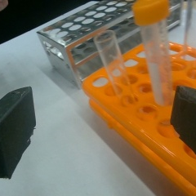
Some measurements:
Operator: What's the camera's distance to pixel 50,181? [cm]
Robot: It's about 17.5 cm away.
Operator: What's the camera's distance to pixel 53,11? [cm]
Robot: The depth is 65.9 cm.
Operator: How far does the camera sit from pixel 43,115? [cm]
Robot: The depth is 24.7 cm.
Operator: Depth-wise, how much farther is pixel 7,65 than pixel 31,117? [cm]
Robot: 29.8 cm, approximately.
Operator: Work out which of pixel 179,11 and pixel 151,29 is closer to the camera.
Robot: That would be pixel 151,29.
